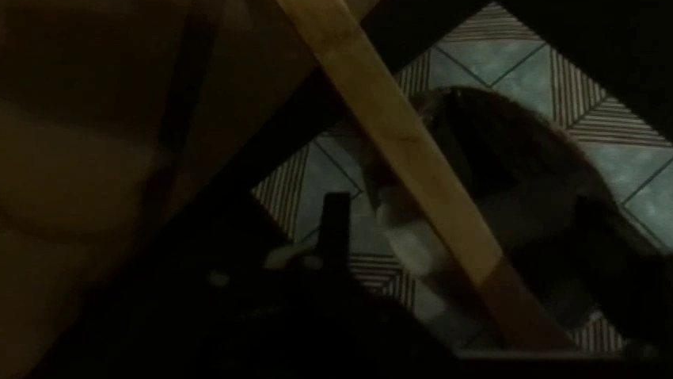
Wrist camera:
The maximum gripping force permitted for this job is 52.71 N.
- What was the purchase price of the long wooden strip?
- The purchase price of the strip cannot be determined from the photo.
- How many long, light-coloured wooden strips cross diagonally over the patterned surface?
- One strip
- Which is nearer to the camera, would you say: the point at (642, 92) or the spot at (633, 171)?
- the spot at (633, 171)
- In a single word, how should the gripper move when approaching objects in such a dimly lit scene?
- Slowly
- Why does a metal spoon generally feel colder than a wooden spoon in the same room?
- Metal conducts heat away from the hand more quickly than wood does.
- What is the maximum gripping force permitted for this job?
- 52.71 N
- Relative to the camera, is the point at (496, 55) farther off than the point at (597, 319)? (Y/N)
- Y
